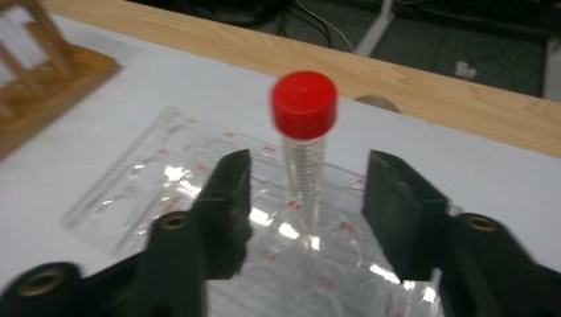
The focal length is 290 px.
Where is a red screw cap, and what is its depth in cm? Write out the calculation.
Position in the image: (304, 93)
Endpoints: (303, 71), (303, 139)
Apparent size = 139 - 71 = 68 px
Physical size ≈ 2.1 cm
Depth = focal length · physical size / apparent size = 290 · 2.1 / 68 = 9.0 cm
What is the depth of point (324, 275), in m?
0.174
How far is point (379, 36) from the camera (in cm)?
135.3
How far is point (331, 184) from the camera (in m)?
0.213
